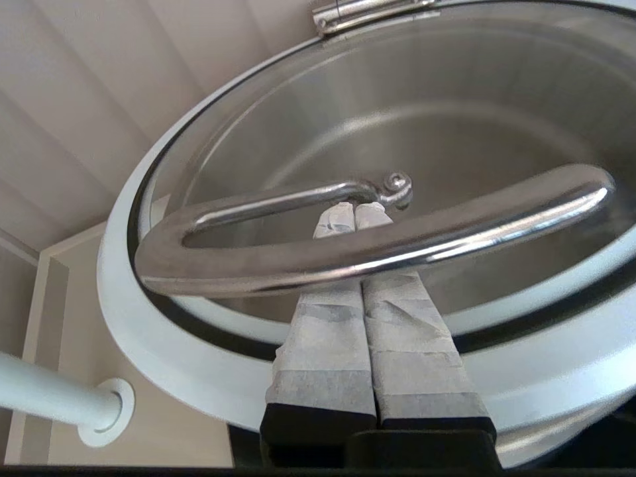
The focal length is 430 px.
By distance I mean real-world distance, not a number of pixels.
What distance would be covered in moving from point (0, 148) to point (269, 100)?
30.0 centimetres

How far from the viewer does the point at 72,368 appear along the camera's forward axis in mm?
421

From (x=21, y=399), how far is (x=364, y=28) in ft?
1.282

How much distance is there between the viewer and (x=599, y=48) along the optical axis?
9.72 inches

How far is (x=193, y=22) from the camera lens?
1.304 feet

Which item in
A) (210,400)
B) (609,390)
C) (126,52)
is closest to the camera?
(609,390)

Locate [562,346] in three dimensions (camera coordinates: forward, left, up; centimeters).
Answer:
(11.8, -6.8, -3.0)

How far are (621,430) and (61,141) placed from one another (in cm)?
53.6

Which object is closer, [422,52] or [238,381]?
[238,381]

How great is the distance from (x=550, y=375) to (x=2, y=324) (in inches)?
20.84

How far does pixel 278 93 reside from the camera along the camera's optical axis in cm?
34.7

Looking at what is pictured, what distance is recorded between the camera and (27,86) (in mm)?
402

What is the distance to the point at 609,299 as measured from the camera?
124mm

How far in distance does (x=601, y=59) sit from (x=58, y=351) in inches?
20.40

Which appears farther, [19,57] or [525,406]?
[19,57]

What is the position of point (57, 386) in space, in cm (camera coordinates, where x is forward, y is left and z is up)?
(32.3, 19.9, -11.3)

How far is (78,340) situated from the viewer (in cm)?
43.7

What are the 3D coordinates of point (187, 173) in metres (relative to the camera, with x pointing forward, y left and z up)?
(0.273, 0.082, 0.041)

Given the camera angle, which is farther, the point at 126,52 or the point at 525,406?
the point at 126,52

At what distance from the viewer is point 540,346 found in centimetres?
12.0

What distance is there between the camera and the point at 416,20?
1.138 ft

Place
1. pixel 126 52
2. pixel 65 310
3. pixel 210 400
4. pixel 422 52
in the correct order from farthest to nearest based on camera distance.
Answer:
pixel 65 310 > pixel 126 52 > pixel 422 52 > pixel 210 400

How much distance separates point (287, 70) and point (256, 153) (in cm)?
8.5
